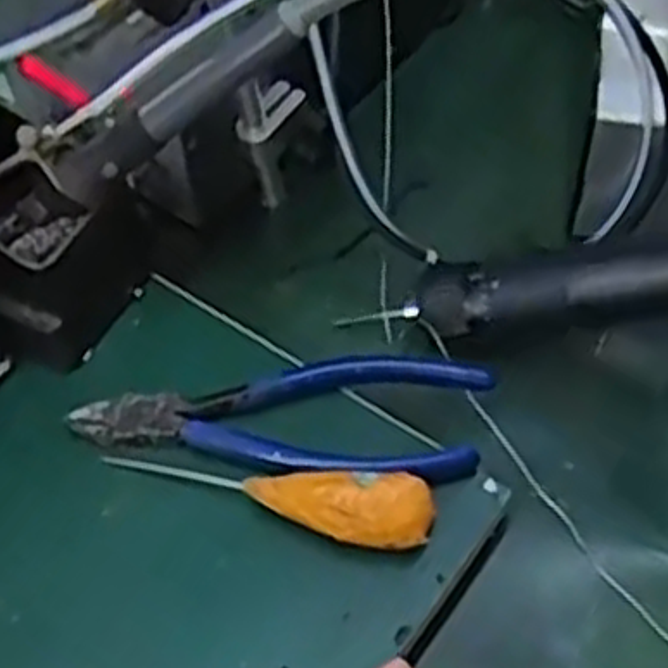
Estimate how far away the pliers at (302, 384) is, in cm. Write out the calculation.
Opposite edges: (66, 416), (475, 449)
Real span across the line of sight ~ 15.6 cm
Span in pixels = sqrt((475 - 66)**2 + (449 - 416)**2) = 410 px
Focal length ~ 1110 px
Distance from the camera = focal length * real span / span in pixels = 1110 * 15.6 / 410 = 42.2 cm
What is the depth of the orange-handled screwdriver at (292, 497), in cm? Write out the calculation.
Opposite edges: (107, 463), (426, 482)
Real span across the line of sight ~ 11.6 cm
Span in pixels = sqrt((426 - 107)**2 + (482 - 463)**2) = 320 px
Distance from the camera = focal length * real span / span in pixels = 1110 * 11.6 / 320 = 40.2 cm
